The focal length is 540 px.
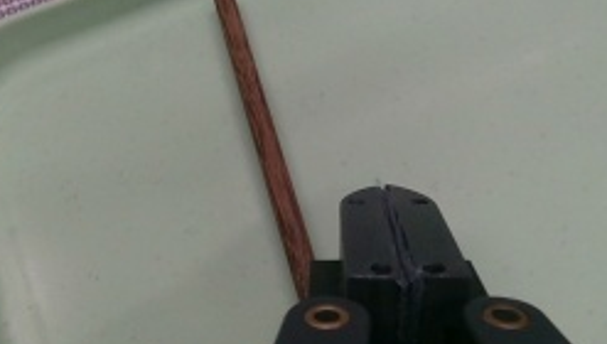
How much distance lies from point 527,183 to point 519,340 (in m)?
0.074

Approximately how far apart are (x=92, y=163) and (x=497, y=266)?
103mm

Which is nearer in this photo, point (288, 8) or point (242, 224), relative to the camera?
point (242, 224)

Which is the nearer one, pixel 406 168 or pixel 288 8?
pixel 406 168

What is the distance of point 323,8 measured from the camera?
0.165m

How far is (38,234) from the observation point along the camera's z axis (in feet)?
0.422

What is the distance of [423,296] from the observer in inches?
2.88

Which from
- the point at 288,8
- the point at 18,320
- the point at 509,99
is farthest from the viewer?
the point at 288,8

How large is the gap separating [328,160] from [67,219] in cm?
6.5

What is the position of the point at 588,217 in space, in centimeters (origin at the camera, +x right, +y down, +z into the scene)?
(6.8, 1.1, 12.3)

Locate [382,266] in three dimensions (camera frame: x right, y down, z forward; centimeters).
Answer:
(1.2, 1.4, 7.7)

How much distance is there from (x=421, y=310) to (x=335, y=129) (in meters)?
0.074

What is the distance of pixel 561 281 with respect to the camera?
115 mm

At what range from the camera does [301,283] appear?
0.117 metres

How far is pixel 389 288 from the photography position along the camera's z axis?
0.242ft

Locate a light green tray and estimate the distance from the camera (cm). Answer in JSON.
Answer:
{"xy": [603, 92], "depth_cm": 14.3}

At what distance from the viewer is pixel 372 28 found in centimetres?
16.0

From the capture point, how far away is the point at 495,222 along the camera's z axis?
12.4cm
